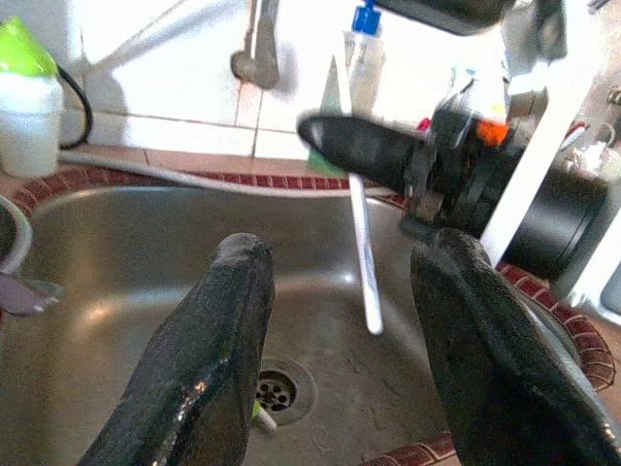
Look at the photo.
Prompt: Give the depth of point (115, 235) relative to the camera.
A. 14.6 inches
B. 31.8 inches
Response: A

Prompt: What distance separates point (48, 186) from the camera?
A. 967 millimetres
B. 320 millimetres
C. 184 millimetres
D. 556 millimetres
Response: B

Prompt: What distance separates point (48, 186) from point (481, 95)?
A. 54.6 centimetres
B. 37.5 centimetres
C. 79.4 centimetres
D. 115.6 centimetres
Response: A

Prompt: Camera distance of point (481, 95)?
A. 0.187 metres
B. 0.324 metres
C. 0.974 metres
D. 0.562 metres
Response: D

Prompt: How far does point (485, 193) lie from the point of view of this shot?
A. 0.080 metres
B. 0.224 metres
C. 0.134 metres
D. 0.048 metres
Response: C

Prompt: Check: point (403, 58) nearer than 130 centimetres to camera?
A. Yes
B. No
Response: A

